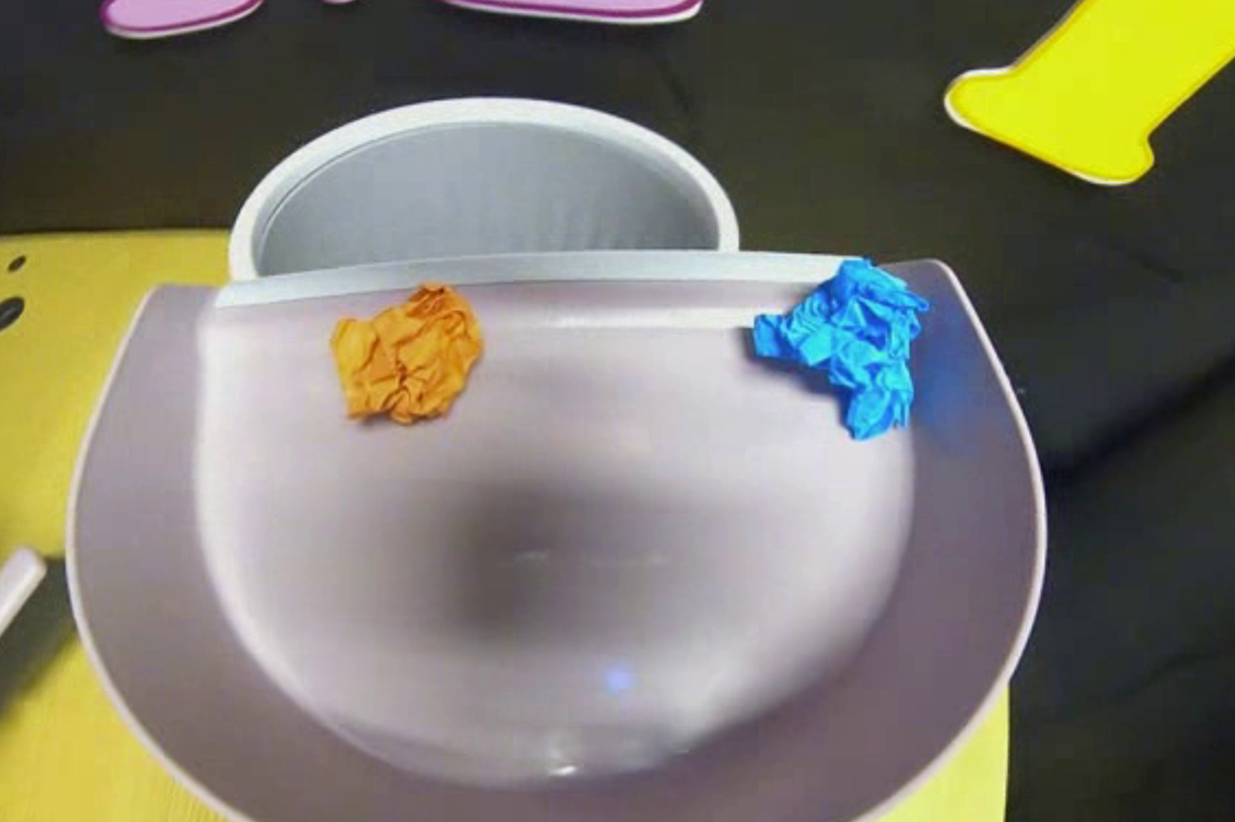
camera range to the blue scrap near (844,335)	15 centimetres
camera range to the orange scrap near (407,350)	16 centimetres
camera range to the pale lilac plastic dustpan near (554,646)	15 centimetres
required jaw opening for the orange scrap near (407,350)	4 centimetres
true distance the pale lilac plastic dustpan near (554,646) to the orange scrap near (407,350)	9 centimetres
